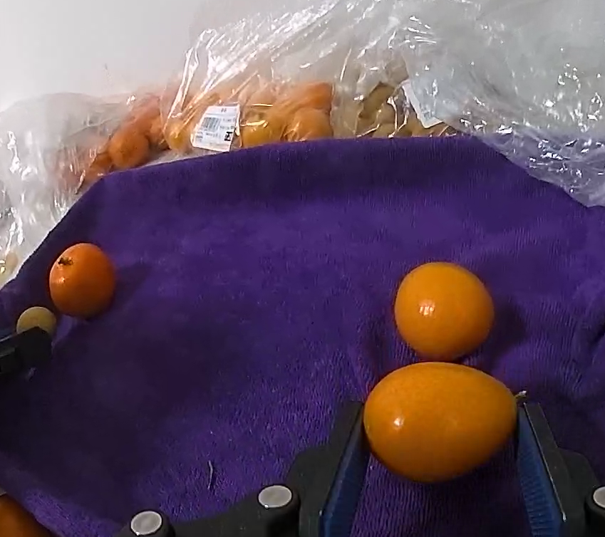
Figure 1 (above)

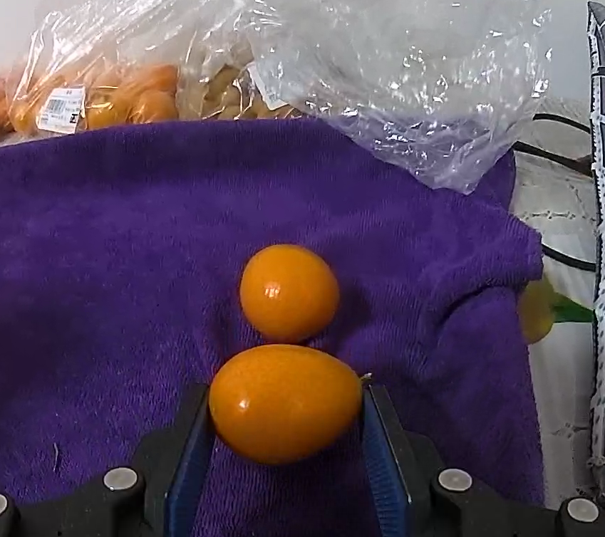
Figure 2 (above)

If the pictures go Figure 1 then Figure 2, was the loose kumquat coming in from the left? no
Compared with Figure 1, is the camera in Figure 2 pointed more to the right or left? right
